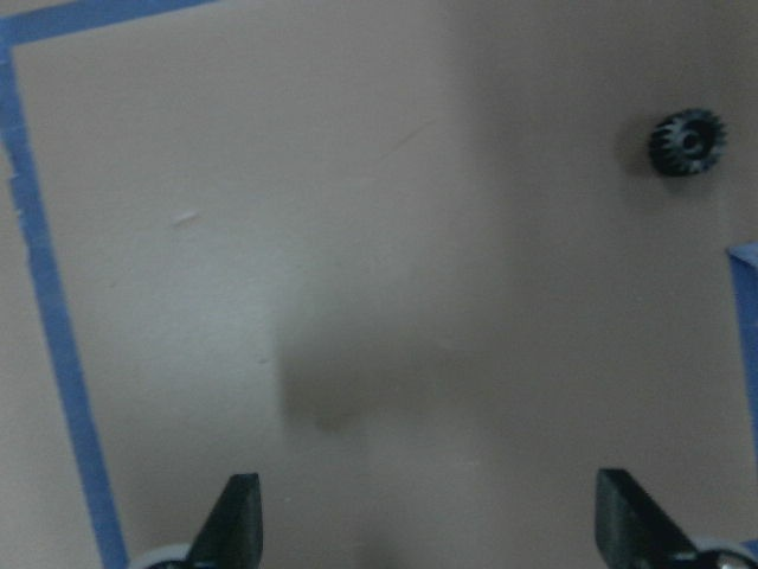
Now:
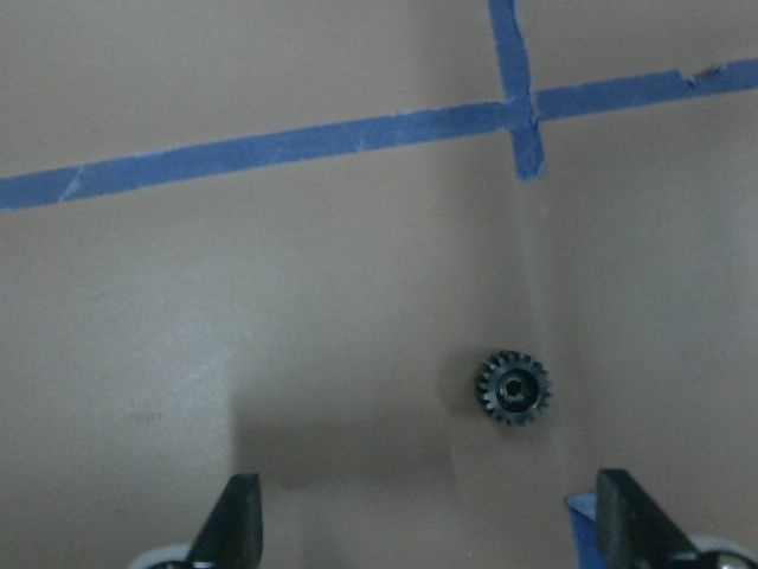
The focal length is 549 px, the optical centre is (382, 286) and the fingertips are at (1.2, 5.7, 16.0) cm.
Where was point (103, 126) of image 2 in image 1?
out of view
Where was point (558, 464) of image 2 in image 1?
[723, 216]
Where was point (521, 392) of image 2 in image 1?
[698, 143]
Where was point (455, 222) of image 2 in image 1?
out of view
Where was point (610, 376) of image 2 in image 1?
out of view
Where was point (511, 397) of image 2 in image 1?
[687, 150]
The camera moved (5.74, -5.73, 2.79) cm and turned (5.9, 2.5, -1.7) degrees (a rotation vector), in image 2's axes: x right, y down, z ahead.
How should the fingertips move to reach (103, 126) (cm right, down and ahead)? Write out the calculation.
Same point in image 1: out of view, so can't triangulate
Depth by eye ~ 16.6 cm
Right of the camera = (x - centre x) * depth / focal length = (103 - 382) * 16.6 / 549 = -8.4 cm
Down from the camera = (y - centre y) * depth / focal length = (126 - 286) * 16.6 / 549 = -4.8 cm
Offset = (right, down, depth) - fingertips = (-8.4, -4.8, 16.6) - (1.2, 5.7, 16.0) = (-9.6, -10.5, 0.6) cm
Is that point where the fingertips would close? no
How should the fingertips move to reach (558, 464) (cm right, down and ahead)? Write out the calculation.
Same point in image 1: (723, 216)
Lens distortion: small
Corrected for the turn = (723, 216) rotated by (-5.9, -2.5, 1.7) degrees = (690, 283)
Parallax in y = 283 - 464 = -181 px
Pixels from centre = 283 - 286 = -3 px
Depth = (focal length * move down - pixels from centre * move ahead) / parallax = (549 * (-5.73) - (-3) * 2.79) / (-181) = (-3145.77 - (-8.37)) / (-181) = -3137.4 / (-181) = 17.3 cm
Right of the camera = (x - centre x) * depth / focal length = (558 - 382) * 17.3 / 549 = 5.5 cm
Down from the camera = (y - centre y) * depth / focal length = (464 - 286) * 17.3 / 549 = 5.6 cm
Offset = (right, down, depth) - fingertips = (5.5, 5.6, 17.3) - (1.2, 5.7, 16.0) = (4.3, -0.1, 1.3) cm
Is that point where the fingertips would close? maybe
